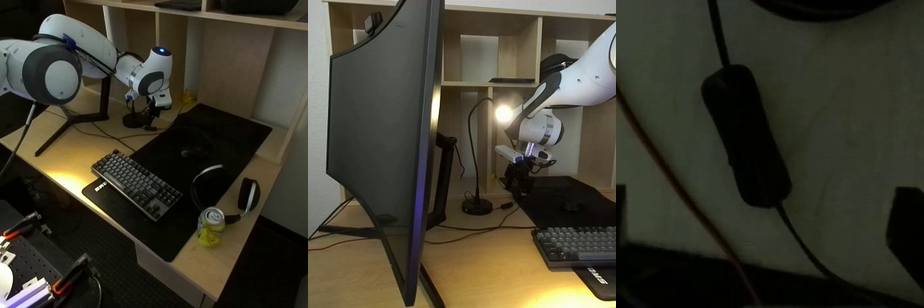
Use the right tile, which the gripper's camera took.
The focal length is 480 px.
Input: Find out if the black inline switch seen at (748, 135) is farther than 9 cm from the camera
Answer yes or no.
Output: Yes.
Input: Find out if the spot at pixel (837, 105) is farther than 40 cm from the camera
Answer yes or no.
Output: No.
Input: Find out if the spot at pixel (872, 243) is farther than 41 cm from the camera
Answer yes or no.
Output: No.
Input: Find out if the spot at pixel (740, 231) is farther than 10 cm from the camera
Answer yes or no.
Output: Yes.
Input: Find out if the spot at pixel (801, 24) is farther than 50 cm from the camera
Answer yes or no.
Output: No.
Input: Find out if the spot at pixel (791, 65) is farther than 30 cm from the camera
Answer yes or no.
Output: No.
